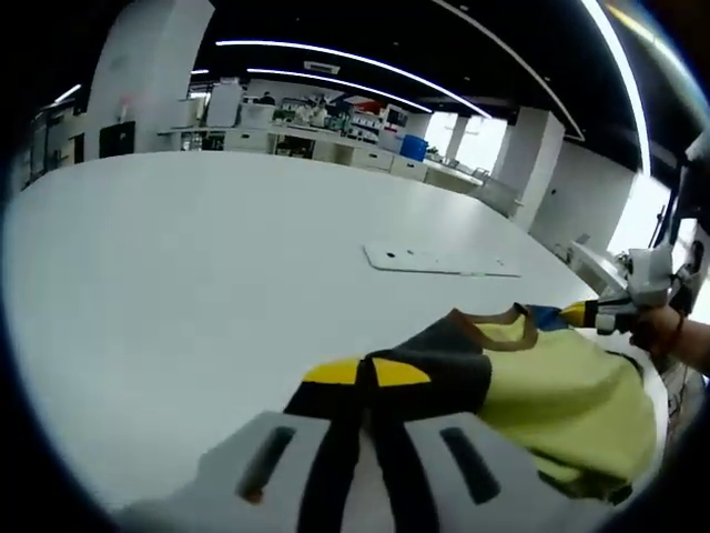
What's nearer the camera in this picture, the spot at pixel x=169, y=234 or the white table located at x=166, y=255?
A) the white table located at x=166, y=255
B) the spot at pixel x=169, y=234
A
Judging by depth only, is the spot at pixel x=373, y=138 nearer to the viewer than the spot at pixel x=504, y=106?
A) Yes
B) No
B
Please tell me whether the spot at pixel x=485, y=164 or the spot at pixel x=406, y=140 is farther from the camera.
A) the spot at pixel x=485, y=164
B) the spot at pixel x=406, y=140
A
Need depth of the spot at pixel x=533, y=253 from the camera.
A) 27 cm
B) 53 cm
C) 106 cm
B
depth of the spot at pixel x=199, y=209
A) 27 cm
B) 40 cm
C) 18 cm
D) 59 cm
A
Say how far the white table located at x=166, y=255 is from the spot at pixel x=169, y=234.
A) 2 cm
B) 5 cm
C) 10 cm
B
